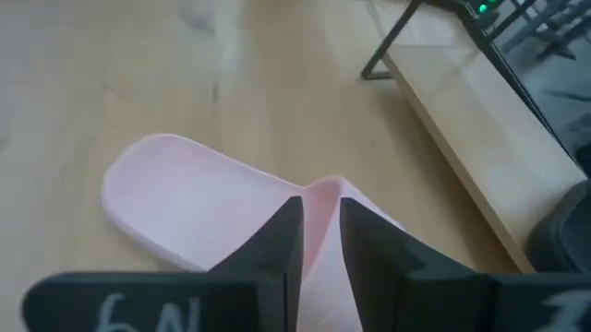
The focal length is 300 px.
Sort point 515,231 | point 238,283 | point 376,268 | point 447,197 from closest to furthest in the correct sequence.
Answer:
point 238,283 < point 376,268 < point 515,231 < point 447,197

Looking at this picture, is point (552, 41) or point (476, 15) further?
point (552, 41)

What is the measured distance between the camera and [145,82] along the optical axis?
0.26 metres

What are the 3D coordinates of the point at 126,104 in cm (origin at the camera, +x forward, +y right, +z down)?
(24.3, -13.7, -4.9)

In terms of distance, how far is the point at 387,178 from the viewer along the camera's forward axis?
30.7 centimetres

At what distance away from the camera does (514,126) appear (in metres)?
0.36

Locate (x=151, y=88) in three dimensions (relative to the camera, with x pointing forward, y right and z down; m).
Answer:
(0.259, -0.124, -0.067)

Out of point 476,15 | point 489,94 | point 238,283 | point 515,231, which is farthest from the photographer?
point 476,15

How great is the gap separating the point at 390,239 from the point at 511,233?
0.27 metres

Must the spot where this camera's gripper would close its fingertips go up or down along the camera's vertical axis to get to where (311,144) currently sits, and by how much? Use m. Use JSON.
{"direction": "up", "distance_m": 0.038}

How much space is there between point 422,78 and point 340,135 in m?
0.12

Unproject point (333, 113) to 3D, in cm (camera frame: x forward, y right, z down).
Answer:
(32.5, 4.2, -5.5)

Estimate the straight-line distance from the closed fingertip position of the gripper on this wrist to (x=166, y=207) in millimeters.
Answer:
143

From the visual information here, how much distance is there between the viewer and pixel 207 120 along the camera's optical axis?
0.865 ft

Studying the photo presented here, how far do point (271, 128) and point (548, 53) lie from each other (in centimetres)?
387.5

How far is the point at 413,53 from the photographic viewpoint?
36.3 cm

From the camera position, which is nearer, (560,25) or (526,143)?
(526,143)

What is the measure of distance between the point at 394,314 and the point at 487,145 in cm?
32.5

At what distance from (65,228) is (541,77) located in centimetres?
353.1

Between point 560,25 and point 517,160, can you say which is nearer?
point 517,160

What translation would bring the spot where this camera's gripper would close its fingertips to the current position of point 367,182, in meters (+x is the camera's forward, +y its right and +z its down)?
(0.186, 0.061, -0.002)

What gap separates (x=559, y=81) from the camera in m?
2.75

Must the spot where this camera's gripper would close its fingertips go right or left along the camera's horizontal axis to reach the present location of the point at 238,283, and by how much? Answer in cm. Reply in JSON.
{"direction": "left", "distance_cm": 1.7}

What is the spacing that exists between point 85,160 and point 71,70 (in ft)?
0.28

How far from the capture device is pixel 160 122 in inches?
9.71

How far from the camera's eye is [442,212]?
311 millimetres

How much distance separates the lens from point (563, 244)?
236mm
